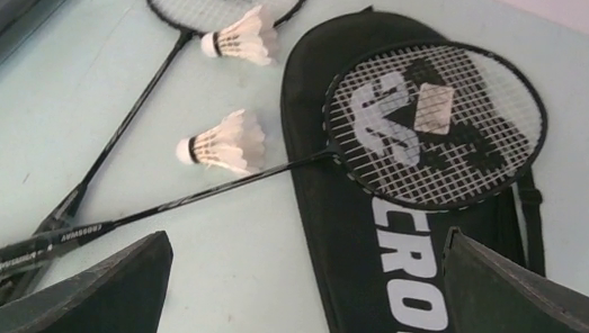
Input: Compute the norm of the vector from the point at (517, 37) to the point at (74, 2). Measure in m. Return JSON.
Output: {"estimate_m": 0.530}
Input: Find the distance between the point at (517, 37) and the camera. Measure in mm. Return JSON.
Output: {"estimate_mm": 581}
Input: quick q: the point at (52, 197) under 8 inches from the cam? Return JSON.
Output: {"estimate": false}
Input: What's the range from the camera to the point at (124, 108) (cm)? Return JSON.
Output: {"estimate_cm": 52.0}
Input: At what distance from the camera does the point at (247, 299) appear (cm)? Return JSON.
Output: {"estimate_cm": 42.7}
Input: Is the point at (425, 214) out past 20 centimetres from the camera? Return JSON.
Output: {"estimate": true}
